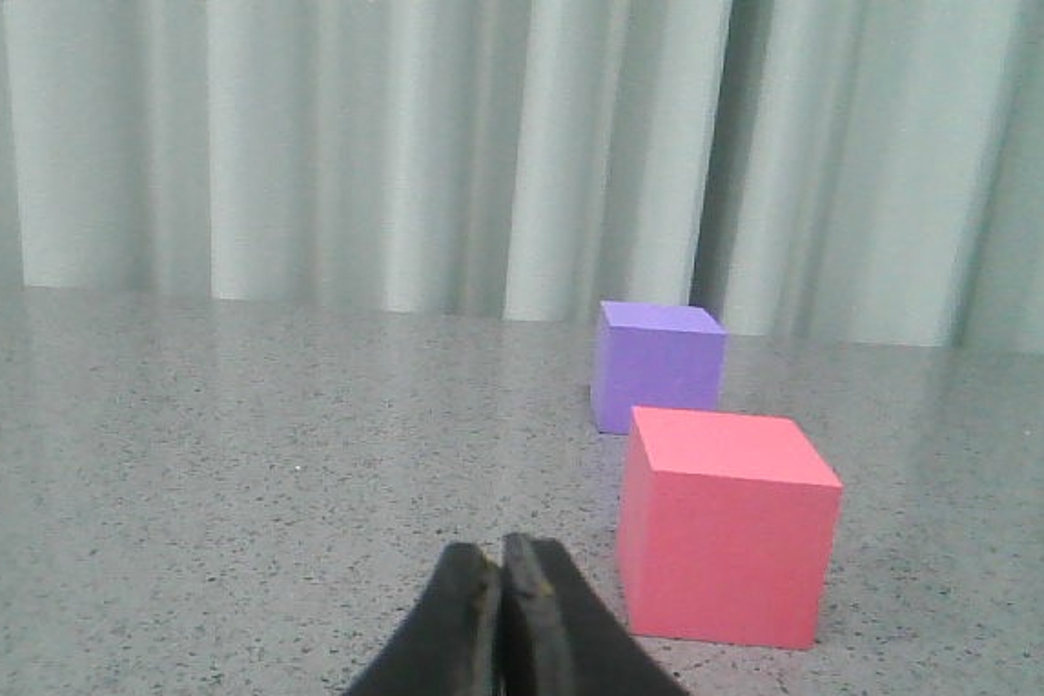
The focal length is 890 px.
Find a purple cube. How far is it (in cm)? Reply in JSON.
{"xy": [656, 354], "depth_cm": 46.7}
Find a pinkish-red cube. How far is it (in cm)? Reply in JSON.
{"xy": [729, 492], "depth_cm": 28.1}
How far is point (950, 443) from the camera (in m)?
0.50
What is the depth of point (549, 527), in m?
0.37
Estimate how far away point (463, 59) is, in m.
0.66
